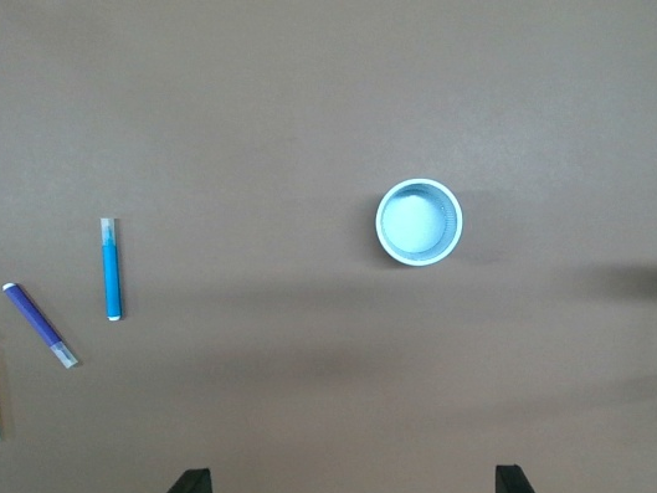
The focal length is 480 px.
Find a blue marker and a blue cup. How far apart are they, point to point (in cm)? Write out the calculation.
Blue marker: at (112, 268), depth ~ 60.8 cm
Blue cup: at (420, 222), depth ~ 58.0 cm
Gap in the image plane ~ 39.3 cm
Depth gap = 60.8 - 58.0 = 2.8 cm
Total distance = sqrt(gap in the image plane**2 + depth gap**2) = sqrt(39.3**2 + 2.8**2) = 39.4 cm
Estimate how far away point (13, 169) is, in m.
0.600
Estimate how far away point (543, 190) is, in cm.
58.1
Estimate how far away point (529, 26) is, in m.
0.550
